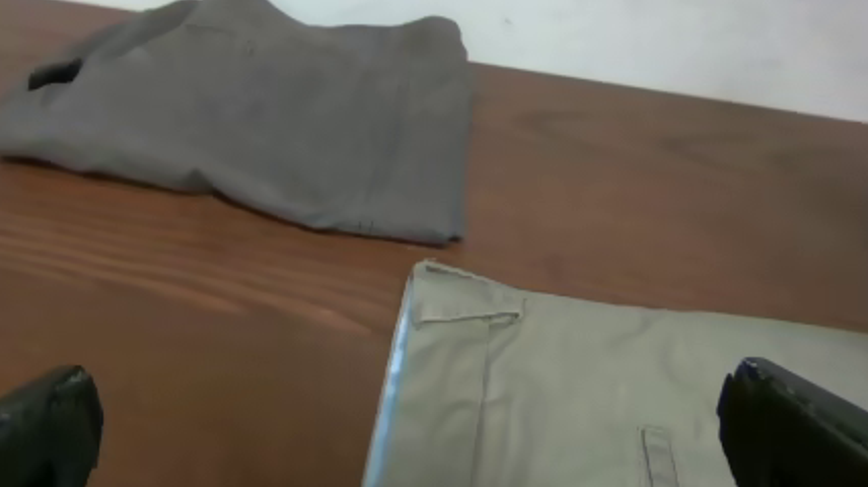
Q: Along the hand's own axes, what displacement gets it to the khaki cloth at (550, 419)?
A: right 6.2cm / down 15.9cm / forward 14.2cm
